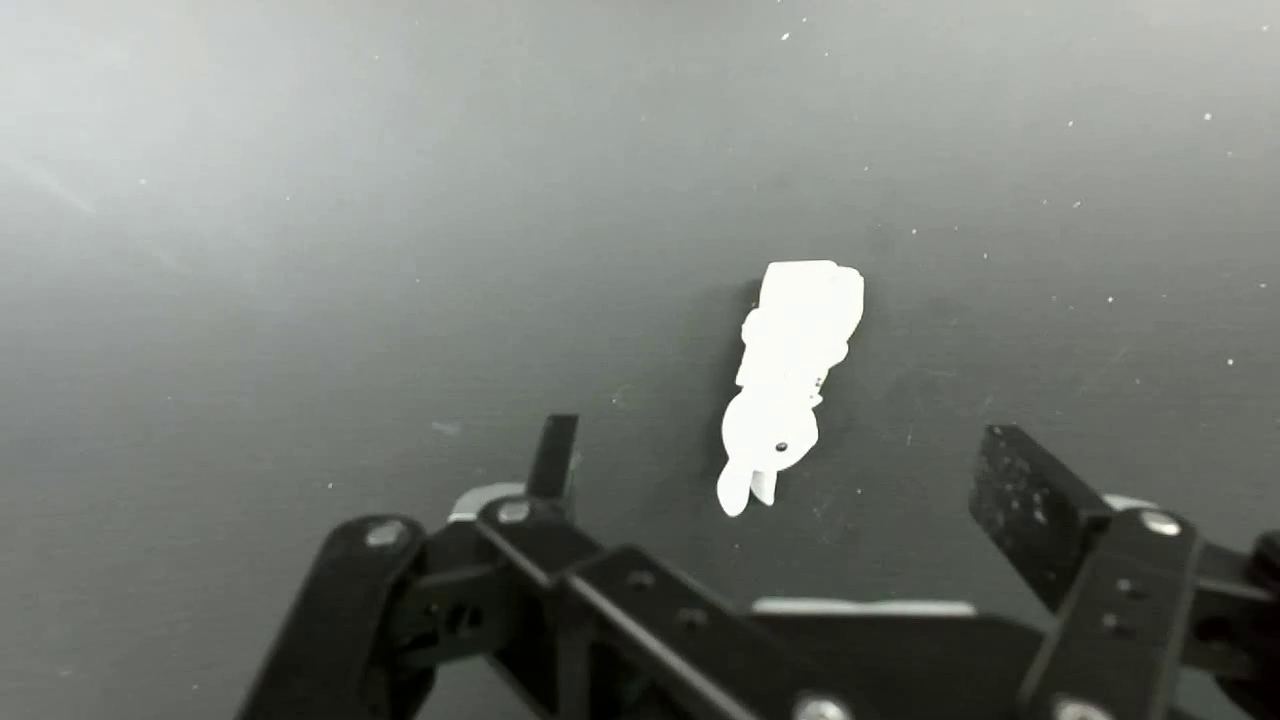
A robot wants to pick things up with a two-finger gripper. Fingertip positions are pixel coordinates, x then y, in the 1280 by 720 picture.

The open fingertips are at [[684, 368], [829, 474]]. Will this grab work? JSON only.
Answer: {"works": true}

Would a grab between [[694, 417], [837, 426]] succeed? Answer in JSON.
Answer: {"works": true}

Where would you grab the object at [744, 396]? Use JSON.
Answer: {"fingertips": [[709, 369], [845, 400]]}

